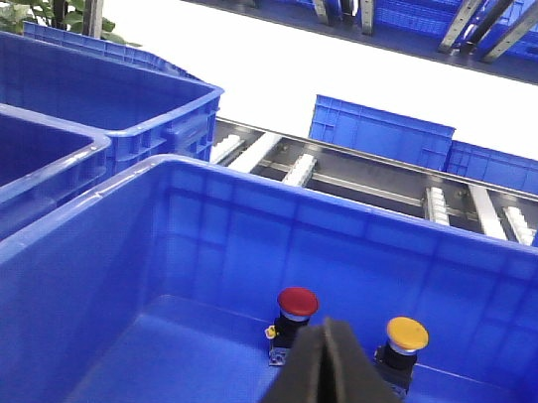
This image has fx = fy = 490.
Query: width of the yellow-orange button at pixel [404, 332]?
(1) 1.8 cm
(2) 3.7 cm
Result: 2
